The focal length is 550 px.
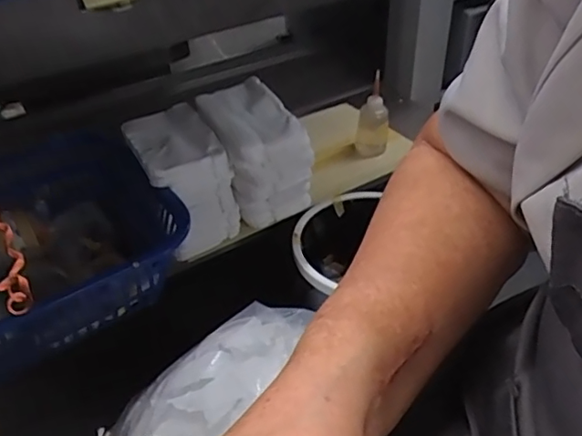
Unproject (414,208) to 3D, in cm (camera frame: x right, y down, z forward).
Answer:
(7.0, -0.5, 30.7)

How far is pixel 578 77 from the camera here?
192 millimetres

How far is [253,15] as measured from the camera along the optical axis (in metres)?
0.739

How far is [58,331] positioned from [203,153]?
338 millimetres

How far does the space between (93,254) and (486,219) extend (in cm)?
72.5

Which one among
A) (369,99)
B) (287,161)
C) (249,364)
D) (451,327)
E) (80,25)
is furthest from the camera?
(369,99)

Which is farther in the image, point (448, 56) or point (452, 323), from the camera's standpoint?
point (448, 56)

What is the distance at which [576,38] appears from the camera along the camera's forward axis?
0.187 meters

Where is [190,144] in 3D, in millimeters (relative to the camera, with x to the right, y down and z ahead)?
(-166, -121, 898)

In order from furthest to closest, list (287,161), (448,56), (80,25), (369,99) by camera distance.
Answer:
(448,56) > (369,99) > (287,161) > (80,25)

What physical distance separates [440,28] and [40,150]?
2.988 ft

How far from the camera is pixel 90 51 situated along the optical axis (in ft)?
2.585

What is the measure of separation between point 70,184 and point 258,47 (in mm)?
913

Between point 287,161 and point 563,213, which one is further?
point 287,161

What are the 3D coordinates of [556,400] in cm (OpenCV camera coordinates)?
(12.1, 8.4, 24.9)

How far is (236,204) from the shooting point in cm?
95.4

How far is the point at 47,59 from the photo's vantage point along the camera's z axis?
764 mm

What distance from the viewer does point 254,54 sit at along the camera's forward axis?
1.750m

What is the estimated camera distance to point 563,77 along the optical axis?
19.6 centimetres

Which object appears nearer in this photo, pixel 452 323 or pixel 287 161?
pixel 452 323

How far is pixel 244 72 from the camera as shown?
5.751 feet

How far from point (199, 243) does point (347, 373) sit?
72.9 cm

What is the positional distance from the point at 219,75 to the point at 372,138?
757 mm
